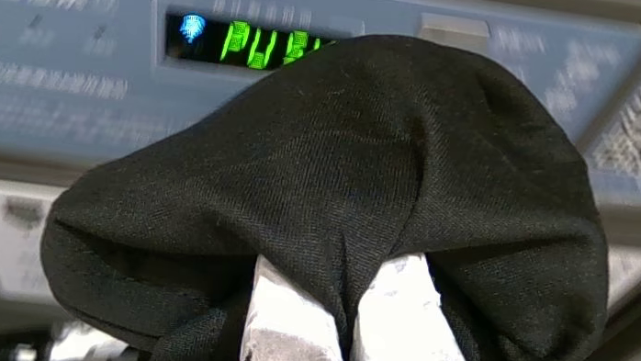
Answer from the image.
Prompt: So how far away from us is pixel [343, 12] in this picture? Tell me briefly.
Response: About 22.5 centimetres.

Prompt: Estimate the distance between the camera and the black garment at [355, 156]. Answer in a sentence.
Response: I'd estimate 12.2 centimetres.

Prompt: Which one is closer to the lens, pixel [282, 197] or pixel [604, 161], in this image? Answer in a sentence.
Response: Pixel [282, 197] is closer.

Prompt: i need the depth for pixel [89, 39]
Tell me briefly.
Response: 22.5 centimetres or so.

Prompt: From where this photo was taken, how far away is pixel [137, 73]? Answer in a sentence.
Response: Its depth is about 23.8 centimetres.

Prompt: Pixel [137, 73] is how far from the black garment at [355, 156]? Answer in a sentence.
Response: They're about 14.5 centimetres apart.

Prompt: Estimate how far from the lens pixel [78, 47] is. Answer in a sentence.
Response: It's 22.8 centimetres away.

